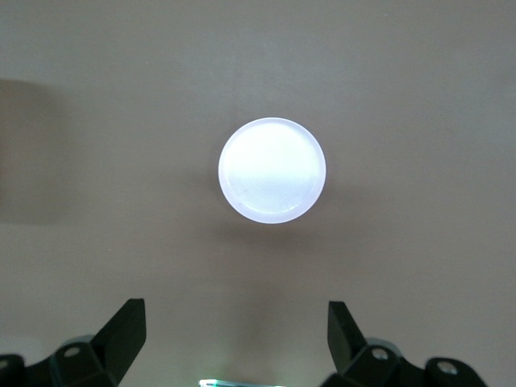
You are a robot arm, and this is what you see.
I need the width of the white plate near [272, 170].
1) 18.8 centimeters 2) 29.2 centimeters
1) 18.8 centimeters
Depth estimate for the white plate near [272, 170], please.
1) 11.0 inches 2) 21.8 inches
2) 21.8 inches
